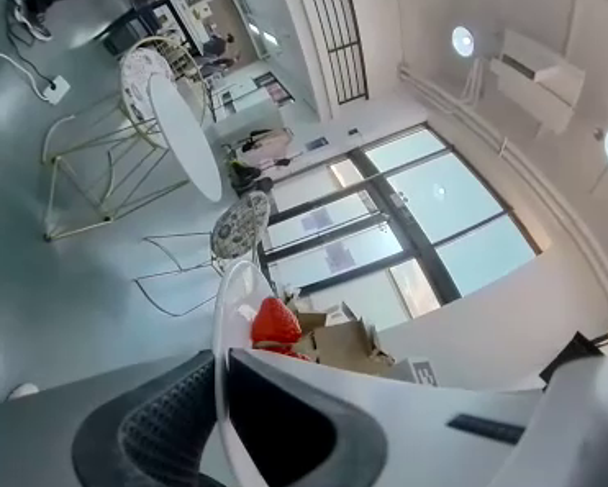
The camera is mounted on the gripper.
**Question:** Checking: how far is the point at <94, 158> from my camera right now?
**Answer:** Maybe 3.2 feet.

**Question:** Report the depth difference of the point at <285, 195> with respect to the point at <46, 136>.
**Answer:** Roughly 14.3 feet farther from the camera.

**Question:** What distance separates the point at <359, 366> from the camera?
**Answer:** Maybe 8.4 feet.

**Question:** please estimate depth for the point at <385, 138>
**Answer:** The depth is 17.6 feet.

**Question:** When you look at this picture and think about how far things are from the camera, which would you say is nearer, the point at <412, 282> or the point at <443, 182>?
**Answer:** The point at <412, 282> is closest.

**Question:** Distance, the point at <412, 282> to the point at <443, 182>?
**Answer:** Straight line: 6.8 feet.

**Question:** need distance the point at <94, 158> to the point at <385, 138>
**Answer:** Roughly 18.4 feet.

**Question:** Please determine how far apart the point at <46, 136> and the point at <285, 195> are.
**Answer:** 14.6 feet or so.

